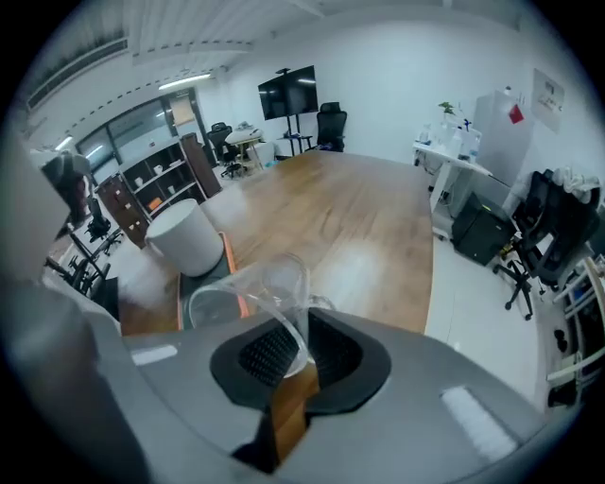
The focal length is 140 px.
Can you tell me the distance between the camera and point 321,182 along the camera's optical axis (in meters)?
0.416

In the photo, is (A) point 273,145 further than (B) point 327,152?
Yes

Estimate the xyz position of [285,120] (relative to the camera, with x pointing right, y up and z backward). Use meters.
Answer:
(-0.378, 2.367, -2.362)

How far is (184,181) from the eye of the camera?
1506 mm

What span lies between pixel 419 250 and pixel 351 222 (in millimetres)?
136

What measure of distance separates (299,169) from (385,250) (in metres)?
0.443

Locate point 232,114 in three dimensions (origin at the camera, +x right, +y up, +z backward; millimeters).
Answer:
(-1848, 3193, -2750)

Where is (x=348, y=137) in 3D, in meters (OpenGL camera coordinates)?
(0.718, 1.643, -1.976)

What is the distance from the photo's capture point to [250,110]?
2.487 m

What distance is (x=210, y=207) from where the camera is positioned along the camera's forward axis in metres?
0.395

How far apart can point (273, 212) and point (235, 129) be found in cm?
266.6

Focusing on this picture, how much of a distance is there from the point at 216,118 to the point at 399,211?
16.078 feet

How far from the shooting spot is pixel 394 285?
174 millimetres

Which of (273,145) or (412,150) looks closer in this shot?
(412,150)

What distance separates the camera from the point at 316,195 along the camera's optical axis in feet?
1.193

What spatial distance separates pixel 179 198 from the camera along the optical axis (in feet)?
5.036

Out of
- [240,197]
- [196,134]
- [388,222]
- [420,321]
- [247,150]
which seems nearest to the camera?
[420,321]

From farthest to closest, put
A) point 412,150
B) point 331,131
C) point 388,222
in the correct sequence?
1. point 331,131
2. point 412,150
3. point 388,222

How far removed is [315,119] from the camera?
2.062 meters

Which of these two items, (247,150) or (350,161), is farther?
(247,150)

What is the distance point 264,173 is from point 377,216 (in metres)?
0.460

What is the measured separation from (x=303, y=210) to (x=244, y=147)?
299.7 centimetres

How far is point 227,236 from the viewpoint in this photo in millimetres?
285
